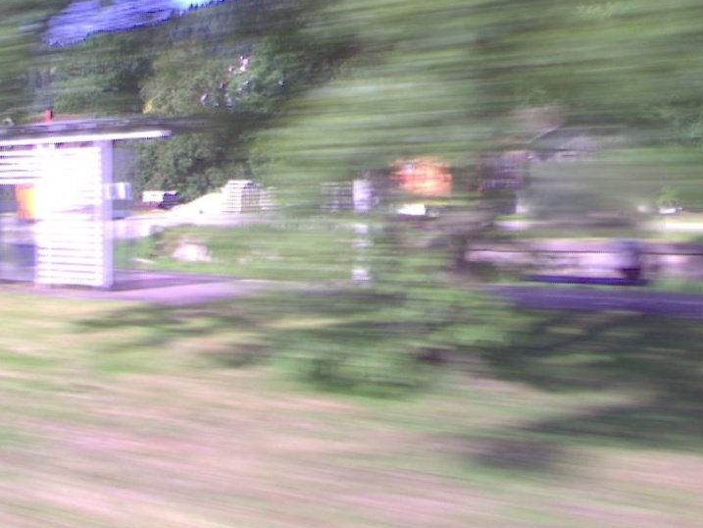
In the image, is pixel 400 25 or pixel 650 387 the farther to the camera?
pixel 650 387

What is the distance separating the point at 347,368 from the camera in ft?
28.3

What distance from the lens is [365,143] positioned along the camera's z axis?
14.3ft

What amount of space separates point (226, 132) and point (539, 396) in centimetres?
501

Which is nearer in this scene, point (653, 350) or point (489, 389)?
point (489, 389)

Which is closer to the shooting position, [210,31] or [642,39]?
[642,39]

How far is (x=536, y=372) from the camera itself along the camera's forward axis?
9.40 m

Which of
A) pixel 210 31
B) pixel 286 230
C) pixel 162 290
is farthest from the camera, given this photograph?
pixel 162 290

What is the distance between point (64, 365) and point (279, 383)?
2.99 metres

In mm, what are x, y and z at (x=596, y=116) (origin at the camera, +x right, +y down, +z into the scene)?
(761, -440, 2964)

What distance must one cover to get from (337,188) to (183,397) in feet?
13.4

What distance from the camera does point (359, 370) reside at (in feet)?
26.3

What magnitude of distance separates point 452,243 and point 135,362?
3726 millimetres

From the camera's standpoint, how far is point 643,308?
1292 centimetres

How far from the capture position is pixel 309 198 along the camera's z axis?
15.1ft

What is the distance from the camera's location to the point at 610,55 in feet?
8.75

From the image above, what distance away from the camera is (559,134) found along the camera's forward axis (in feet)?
10.8

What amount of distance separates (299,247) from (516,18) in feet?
4.97

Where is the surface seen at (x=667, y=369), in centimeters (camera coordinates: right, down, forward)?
(323, 103, 989)

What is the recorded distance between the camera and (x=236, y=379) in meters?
9.33

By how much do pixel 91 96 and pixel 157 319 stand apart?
23.7ft

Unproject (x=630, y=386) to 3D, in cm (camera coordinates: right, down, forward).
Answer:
(261, 108, 902)

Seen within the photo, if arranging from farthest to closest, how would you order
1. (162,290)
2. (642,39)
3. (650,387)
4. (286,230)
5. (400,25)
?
(162,290), (650,387), (286,230), (400,25), (642,39)
